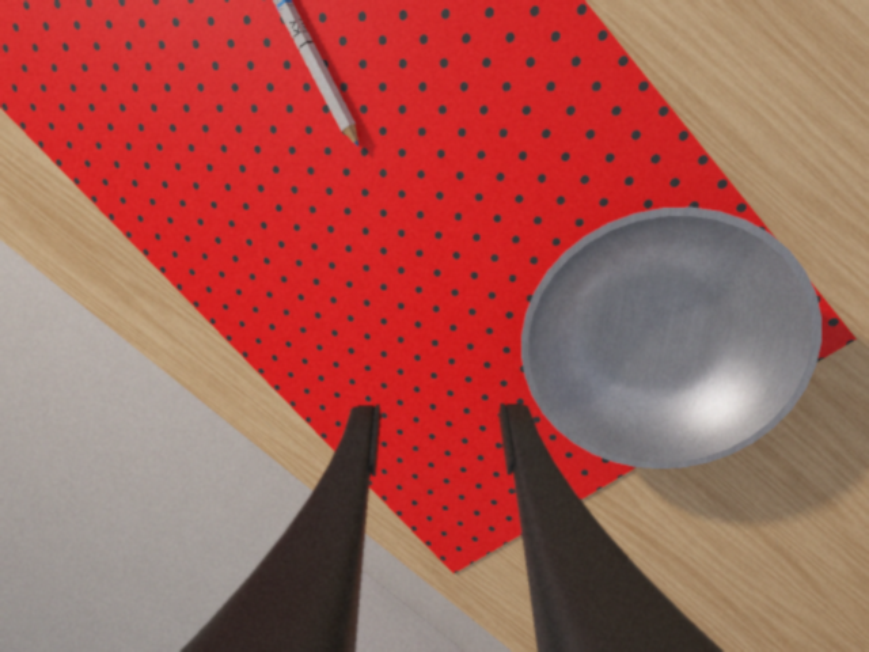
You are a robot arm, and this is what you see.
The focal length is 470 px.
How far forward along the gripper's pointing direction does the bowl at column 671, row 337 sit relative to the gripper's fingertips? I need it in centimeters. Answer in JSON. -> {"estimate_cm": 8.0}
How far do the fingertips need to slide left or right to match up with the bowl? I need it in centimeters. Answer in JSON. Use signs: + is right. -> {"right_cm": 10.7}
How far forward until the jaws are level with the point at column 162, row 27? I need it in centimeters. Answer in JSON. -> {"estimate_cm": 18.6}
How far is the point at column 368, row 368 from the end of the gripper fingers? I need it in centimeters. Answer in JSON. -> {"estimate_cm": 14.1}
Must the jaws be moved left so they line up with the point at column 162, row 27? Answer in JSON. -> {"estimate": true}
